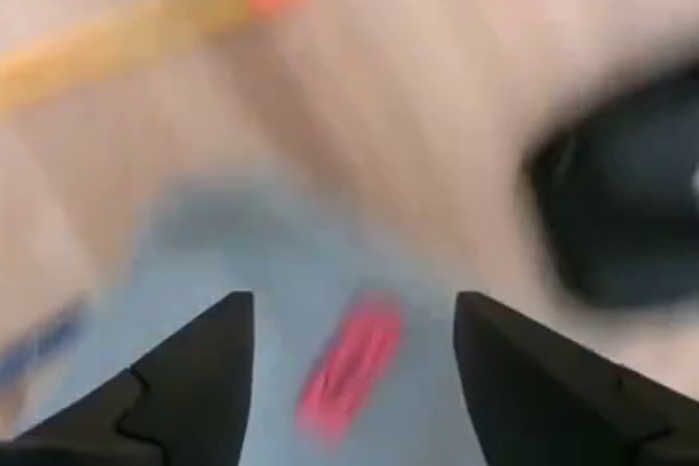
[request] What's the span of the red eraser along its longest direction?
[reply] 2.3 inches
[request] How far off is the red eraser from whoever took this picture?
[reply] 8.9 inches
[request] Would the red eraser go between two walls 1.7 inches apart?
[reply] yes
